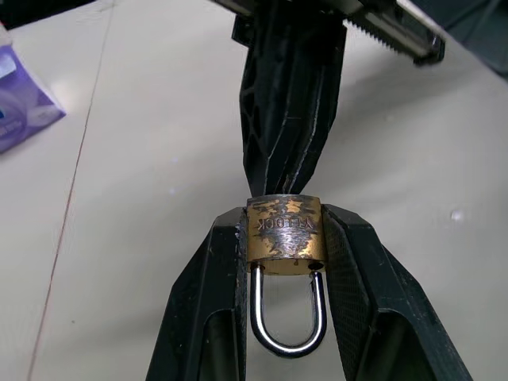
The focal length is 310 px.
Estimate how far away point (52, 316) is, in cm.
20.7
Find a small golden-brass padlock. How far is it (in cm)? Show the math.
Position in the image: (284, 238)
Edge pixels: (286, 194), (286, 275)
Span in the image = 275 - 194 = 81 px
True span ≈ 2.5 cm
Distance = focal length × true span / span in the image = 310 × 2.5 / 81 = 9.6 cm
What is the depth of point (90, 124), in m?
0.33
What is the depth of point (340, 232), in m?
0.08
